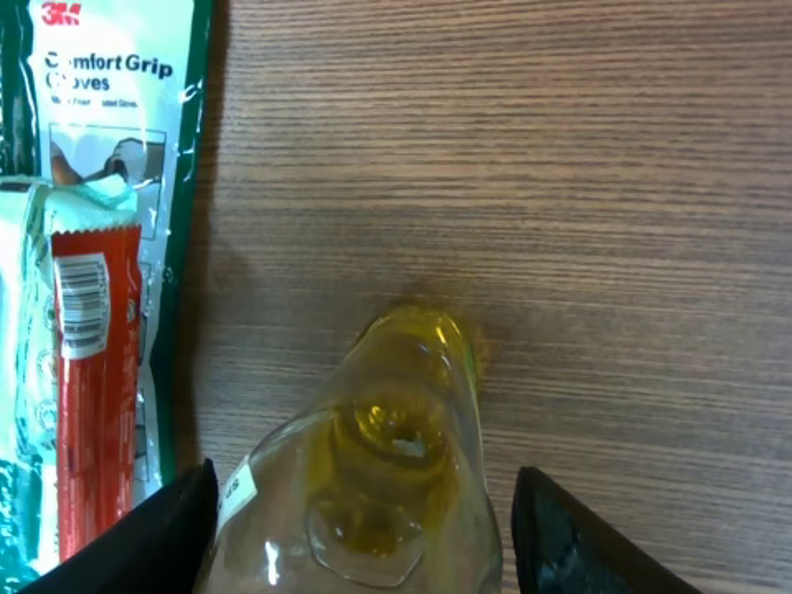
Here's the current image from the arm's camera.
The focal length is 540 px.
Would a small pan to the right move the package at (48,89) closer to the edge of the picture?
Yes

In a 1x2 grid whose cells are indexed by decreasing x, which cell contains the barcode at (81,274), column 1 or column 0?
Column 1

